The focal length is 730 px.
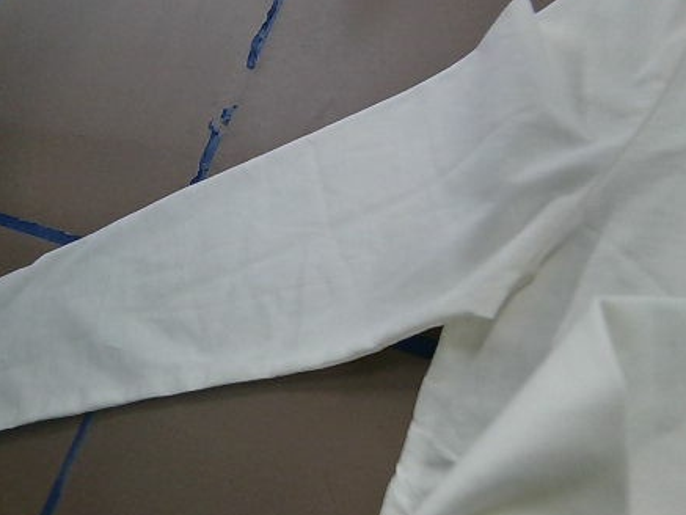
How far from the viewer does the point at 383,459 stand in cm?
32.4

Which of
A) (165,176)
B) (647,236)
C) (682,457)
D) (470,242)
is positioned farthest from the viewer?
(165,176)

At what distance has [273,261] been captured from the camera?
0.401 metres

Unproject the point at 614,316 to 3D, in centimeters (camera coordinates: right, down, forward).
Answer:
(10.6, 2.3, 29.0)

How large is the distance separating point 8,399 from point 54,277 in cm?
8.7

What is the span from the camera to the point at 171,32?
0.541m

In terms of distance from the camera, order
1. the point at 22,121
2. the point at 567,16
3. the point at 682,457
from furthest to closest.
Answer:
the point at 22,121 → the point at 567,16 → the point at 682,457

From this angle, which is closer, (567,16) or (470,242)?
(470,242)

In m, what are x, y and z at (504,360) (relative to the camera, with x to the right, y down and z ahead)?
(0.069, 0.044, 0.314)

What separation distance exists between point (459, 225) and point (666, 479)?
139 millimetres

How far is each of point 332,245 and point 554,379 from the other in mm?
148

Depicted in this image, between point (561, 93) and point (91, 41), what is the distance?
0.409 meters

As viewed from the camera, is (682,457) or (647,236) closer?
(682,457)

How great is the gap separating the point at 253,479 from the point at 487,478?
0.143 m

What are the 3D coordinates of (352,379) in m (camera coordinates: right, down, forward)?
(0.004, 0.058, 0.349)

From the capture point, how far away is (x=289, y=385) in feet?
1.196

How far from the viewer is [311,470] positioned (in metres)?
0.340

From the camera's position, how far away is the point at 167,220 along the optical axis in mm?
459

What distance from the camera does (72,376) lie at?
44.5 centimetres

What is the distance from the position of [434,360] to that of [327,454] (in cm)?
6.7

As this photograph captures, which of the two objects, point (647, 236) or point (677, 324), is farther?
point (647, 236)

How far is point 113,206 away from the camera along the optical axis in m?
0.494

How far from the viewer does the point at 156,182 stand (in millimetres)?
480
